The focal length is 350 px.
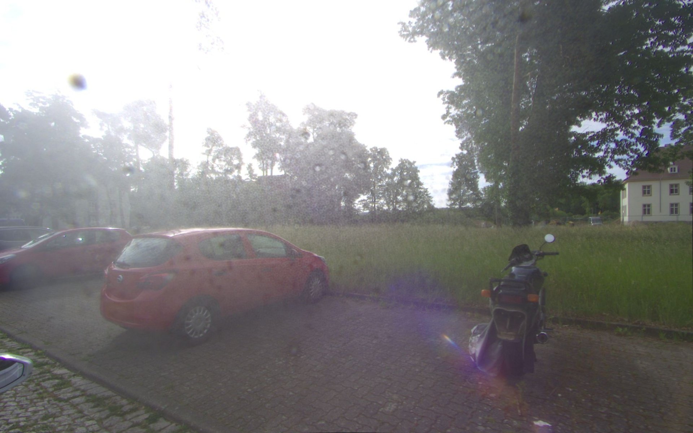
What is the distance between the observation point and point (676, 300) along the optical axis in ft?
15.9

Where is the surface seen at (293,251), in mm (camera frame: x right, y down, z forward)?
(-943, 481, 6215)

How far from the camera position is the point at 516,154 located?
22095mm

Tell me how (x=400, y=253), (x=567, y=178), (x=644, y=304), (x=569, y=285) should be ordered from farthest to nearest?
1. (x=567, y=178)
2. (x=400, y=253)
3. (x=569, y=285)
4. (x=644, y=304)

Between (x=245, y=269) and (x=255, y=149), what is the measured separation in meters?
53.3

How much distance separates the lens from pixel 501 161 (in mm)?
24797

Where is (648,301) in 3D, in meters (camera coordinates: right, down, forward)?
(4.35, 1.09, 5.11)

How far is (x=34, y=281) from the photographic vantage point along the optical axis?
9199 millimetres

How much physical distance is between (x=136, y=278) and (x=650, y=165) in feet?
95.2

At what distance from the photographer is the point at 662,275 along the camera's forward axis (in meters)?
5.57

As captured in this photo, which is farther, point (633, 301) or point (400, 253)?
point (400, 253)

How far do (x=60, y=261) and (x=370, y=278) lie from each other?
8562 millimetres

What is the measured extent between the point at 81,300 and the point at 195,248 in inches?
182

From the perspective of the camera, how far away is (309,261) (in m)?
6.60

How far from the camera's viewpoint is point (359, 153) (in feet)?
168

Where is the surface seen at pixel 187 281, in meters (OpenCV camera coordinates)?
(-2.03, 0.71, 4.51)

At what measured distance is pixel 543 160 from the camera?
60.8 feet

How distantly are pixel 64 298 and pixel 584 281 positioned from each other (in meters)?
10.0

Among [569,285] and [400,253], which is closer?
[569,285]

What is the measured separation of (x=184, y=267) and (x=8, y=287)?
8.28m

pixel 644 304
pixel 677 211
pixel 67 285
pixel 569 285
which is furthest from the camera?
pixel 677 211

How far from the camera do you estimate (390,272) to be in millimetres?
7433

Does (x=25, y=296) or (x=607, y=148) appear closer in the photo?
(x=25, y=296)
